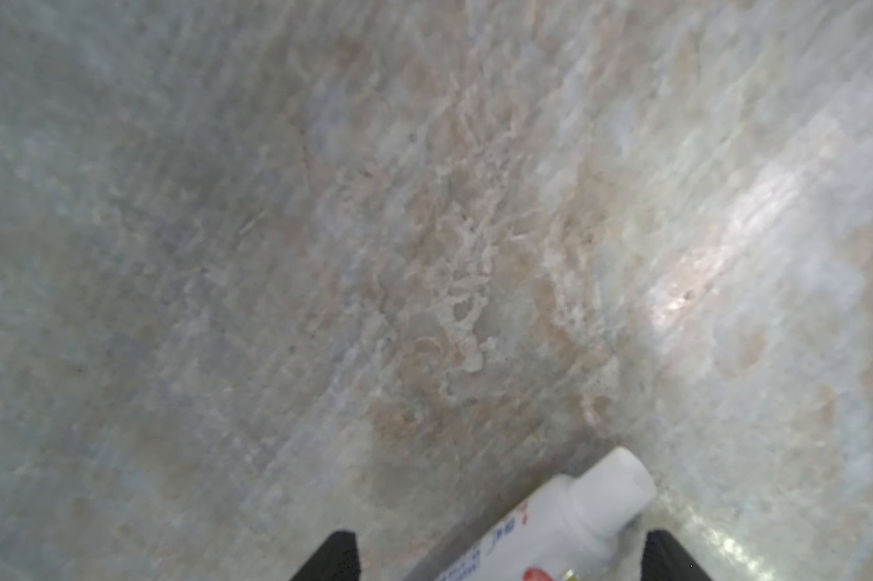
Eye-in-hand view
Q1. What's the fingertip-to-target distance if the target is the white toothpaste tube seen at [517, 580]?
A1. 0.008 metres.

